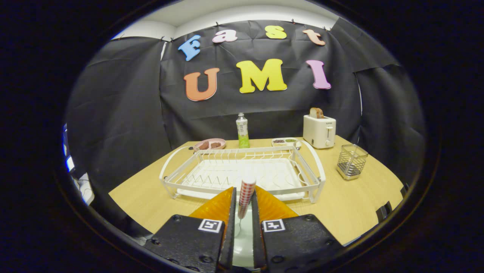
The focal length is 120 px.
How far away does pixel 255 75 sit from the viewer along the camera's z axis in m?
0.768

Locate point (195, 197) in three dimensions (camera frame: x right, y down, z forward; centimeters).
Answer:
(-13.8, 18.6, 28.3)

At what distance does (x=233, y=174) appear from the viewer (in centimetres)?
39.2

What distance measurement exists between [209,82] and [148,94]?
534mm

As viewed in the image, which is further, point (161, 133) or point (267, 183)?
point (161, 133)

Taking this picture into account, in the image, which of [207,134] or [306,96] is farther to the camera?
[207,134]

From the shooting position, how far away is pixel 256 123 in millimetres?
867

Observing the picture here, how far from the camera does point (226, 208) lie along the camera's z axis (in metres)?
0.094

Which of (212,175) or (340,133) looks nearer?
(212,175)

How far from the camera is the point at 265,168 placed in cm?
41.5

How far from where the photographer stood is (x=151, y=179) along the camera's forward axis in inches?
14.21

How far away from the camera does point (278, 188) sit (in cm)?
30.3

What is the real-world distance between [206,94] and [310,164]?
0.852 metres

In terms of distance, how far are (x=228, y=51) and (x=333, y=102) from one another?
3.154ft

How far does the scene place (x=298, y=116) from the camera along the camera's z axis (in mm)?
820

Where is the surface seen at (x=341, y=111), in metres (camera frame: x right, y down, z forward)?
(0.811, -0.275, 0.753)

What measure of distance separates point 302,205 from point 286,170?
6.89 inches
